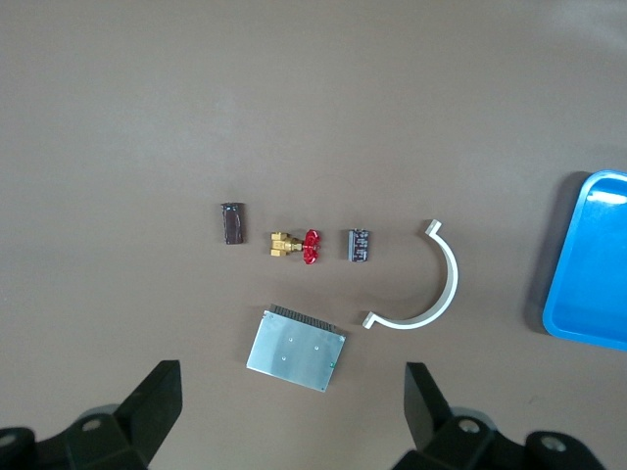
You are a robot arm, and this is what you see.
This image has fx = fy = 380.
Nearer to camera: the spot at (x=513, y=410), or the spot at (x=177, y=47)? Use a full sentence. In the depth comparison of the spot at (x=513, y=410) and the spot at (x=177, y=47), the closer one is the spot at (x=177, y=47).
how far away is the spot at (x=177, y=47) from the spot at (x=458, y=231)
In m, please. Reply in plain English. Straight-line distance, the spot at (x=458, y=231) to the spot at (x=177, y=47): 0.505 metres.
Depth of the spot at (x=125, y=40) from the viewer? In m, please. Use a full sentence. The distance between the lens and the spot at (x=125, y=40) is 0.551 metres.
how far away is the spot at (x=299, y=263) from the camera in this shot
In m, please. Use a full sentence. In this image, the depth of the spot at (x=299, y=263) is roughly 0.600 metres.
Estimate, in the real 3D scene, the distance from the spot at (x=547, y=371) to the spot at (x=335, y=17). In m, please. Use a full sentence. The segment joining the spot at (x=547, y=371) and the spot at (x=335, y=17) has a length of 0.655 metres.
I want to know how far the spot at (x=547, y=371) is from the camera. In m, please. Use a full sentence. Seen from the camera, the spot at (x=547, y=371) lies at a depth of 0.627 metres.
